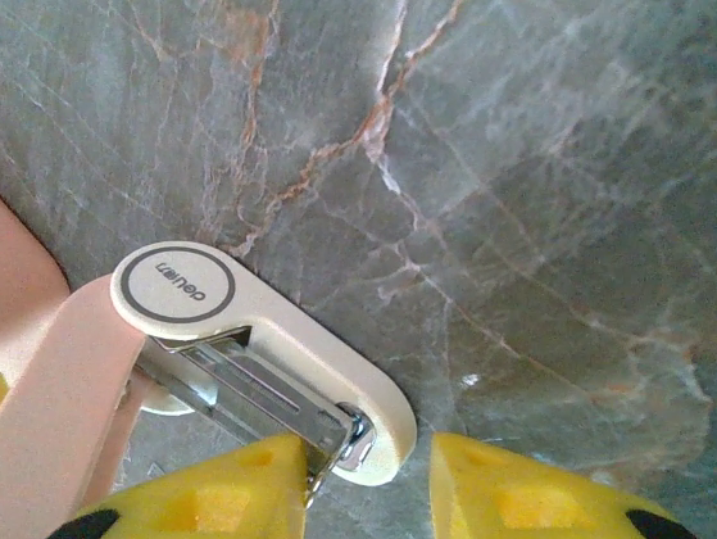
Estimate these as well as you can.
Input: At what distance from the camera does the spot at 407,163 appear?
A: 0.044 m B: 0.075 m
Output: B
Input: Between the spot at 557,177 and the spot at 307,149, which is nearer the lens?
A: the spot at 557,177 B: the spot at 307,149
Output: A
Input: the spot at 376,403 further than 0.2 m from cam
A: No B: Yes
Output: A
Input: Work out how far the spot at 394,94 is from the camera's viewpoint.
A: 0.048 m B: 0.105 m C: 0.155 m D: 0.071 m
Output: D
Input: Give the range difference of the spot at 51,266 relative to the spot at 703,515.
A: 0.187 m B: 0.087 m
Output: B
